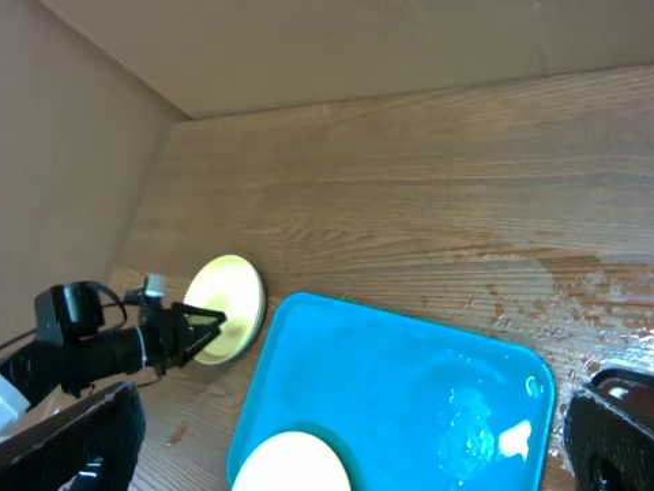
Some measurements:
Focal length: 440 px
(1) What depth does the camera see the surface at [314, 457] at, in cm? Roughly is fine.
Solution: About 59 cm
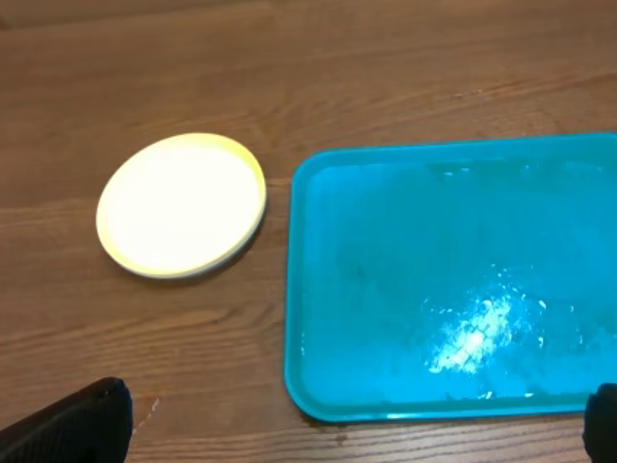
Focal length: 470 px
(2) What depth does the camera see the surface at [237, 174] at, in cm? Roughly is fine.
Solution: About 55 cm
